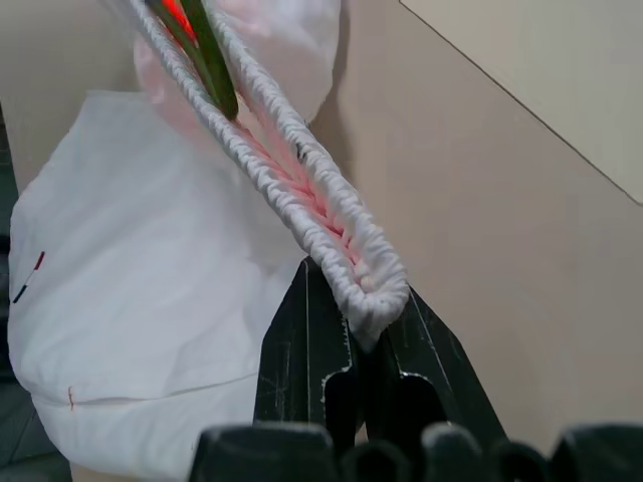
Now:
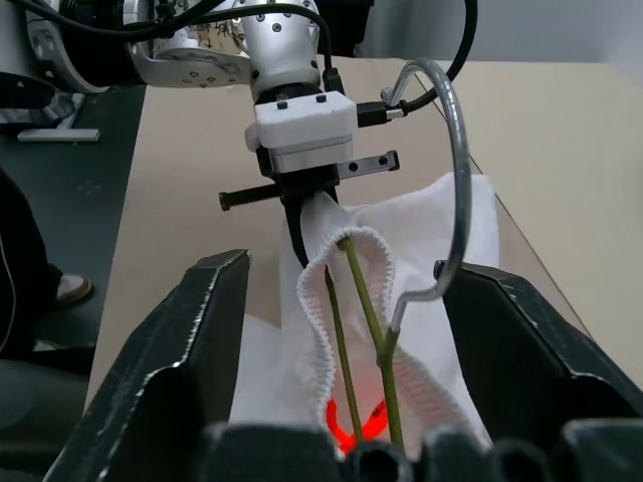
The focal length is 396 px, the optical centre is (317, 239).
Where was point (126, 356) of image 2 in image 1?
on the gripper
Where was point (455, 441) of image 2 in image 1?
on the gripper
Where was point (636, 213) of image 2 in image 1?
out of view
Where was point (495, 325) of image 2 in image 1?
on the gripper
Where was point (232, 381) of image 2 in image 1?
on the gripper
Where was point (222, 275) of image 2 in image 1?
on the gripper
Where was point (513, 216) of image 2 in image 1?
out of view
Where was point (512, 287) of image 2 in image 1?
on the gripper
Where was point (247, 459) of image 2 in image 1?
on the gripper
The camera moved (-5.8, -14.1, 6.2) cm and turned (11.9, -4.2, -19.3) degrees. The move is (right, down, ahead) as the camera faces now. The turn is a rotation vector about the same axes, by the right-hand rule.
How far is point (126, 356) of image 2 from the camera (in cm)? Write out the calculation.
Match in image 1: it moves with the camera, so can't triangulate
Depth by eye ~ 6.0 cm
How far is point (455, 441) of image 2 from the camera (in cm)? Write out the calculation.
Match in image 1: it moves with the camera, so can't triangulate
Depth by eye ~ 5.3 cm
